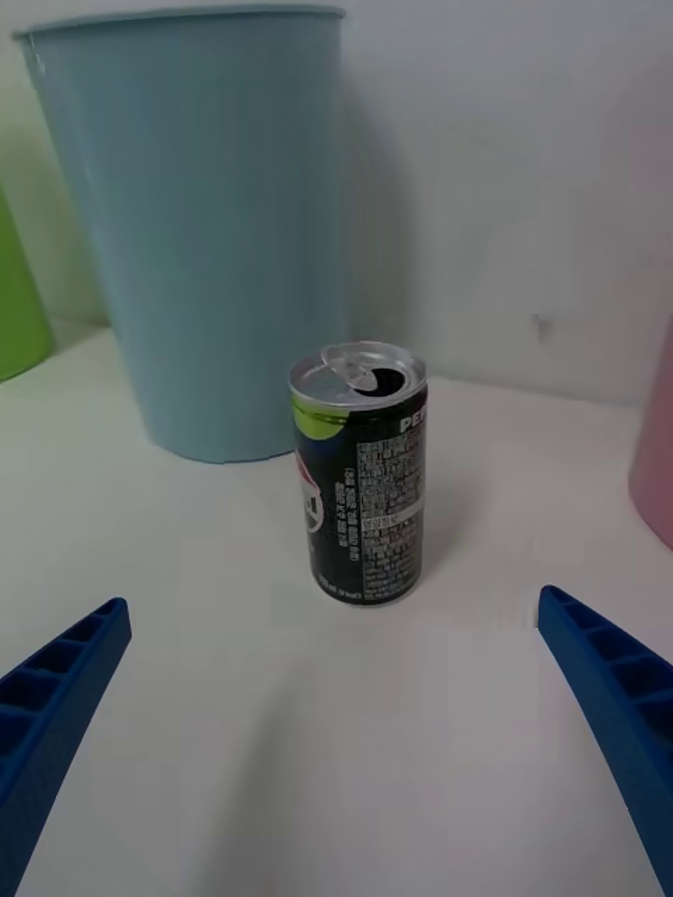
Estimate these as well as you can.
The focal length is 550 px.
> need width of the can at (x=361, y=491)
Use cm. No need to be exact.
5
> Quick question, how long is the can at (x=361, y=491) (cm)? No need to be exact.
11
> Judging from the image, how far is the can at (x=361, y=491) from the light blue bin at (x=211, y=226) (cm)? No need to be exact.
15
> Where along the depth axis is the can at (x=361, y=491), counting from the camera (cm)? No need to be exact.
20
